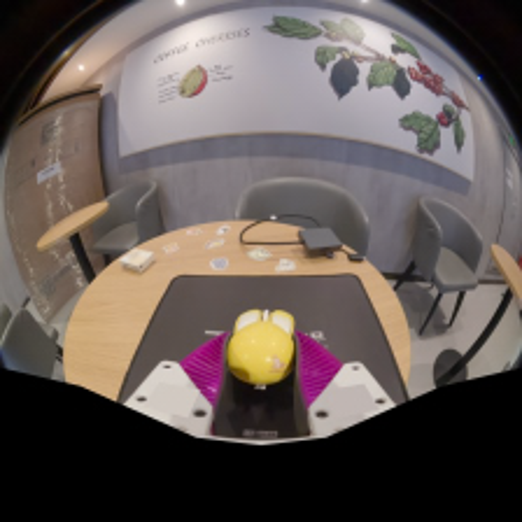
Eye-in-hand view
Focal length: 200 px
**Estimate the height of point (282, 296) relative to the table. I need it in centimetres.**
0.0

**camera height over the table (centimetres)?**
19.4

